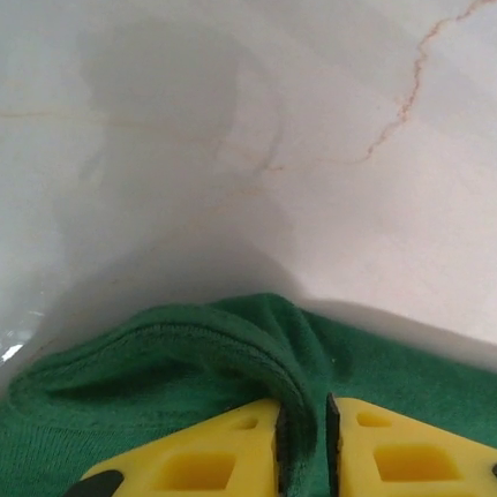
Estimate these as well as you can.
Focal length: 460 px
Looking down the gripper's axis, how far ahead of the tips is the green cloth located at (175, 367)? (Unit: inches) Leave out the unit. 0.5
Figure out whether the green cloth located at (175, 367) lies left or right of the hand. left
